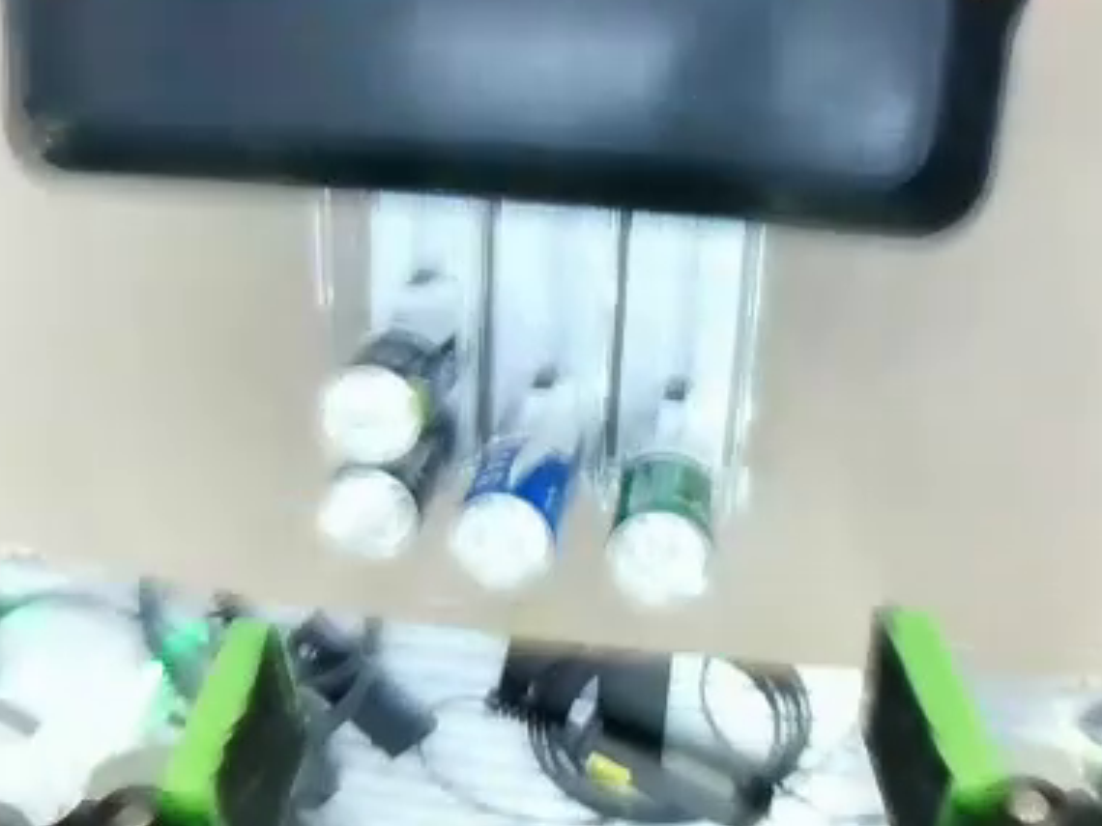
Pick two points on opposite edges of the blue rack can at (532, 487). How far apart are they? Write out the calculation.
Physical span ≈ 4.8 cm
Edges: (476, 467), (566, 499)
Span in the image = sqrt((566 - 476)^2 + (499 - 467)^2) = 96 px
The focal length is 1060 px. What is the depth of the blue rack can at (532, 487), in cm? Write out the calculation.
Depth = focal length * physical span / span in the image = 1060 * 4.8 / 96 = 53.0 cm
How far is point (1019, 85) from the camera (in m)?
0.552
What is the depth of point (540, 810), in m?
0.896
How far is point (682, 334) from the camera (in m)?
0.602
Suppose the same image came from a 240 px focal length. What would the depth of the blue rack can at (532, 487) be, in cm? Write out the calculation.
Depth = focal length * physical span / span in the image = 240 * 4.8 / 96 = 12.0 cm
